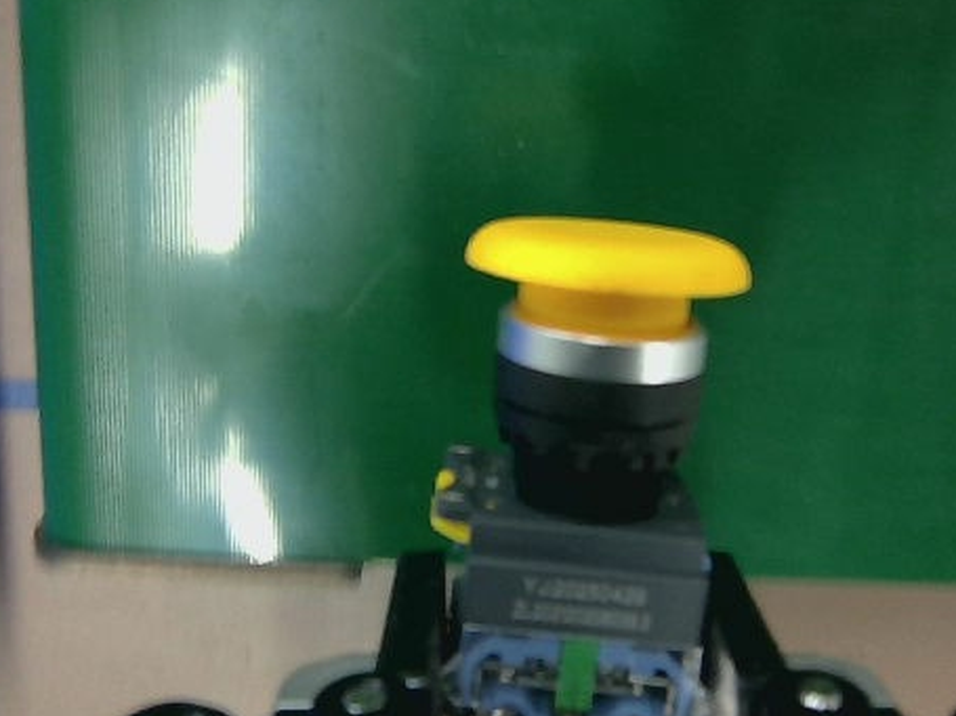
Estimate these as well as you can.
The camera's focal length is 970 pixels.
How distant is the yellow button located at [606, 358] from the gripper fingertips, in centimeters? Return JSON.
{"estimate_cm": 5.1}
